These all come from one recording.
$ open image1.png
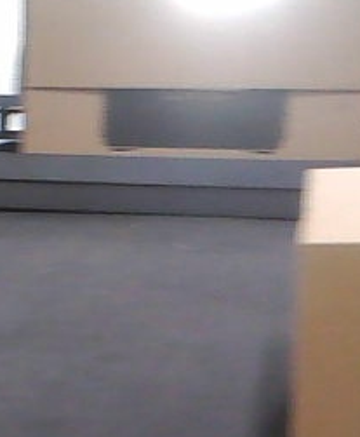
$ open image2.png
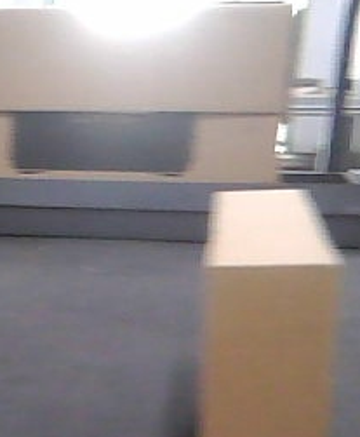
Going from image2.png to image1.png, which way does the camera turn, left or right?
left
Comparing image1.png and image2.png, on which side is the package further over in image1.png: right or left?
right
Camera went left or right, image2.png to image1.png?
left
